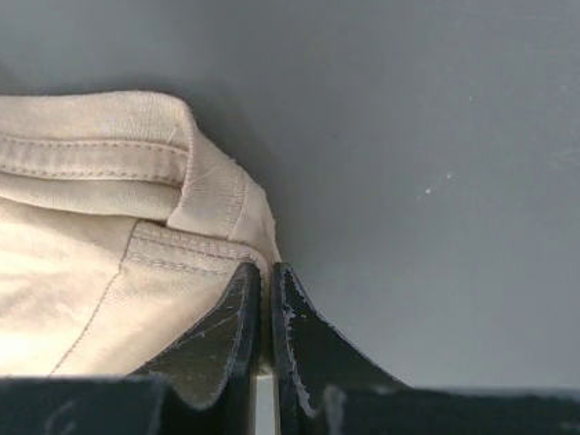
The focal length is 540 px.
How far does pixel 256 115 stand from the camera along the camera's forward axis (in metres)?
0.14

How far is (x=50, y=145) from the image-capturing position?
0.483ft

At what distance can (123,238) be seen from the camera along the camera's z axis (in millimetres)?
151

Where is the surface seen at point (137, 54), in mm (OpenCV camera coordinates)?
(-41, -44, 143)

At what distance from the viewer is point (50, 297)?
0.16 meters

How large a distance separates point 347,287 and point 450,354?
0.04m

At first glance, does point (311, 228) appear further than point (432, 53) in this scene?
Yes

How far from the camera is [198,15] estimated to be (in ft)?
0.45

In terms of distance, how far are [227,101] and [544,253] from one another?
0.09 meters

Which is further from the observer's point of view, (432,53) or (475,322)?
(475,322)

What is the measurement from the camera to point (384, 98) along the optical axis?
137 millimetres

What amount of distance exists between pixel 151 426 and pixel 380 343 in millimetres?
138

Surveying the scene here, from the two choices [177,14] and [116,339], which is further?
[116,339]

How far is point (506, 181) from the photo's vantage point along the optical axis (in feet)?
0.46

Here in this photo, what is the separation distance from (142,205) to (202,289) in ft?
0.09

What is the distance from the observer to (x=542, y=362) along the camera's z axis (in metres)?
0.16

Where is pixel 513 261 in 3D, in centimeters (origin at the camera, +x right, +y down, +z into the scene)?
(6.0, 1.2, 14.7)

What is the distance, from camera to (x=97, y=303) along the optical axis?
0.16 metres

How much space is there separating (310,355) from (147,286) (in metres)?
0.08

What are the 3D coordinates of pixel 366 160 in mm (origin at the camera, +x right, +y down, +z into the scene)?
(20, -15, 144)

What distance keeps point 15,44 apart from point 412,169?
11.5cm
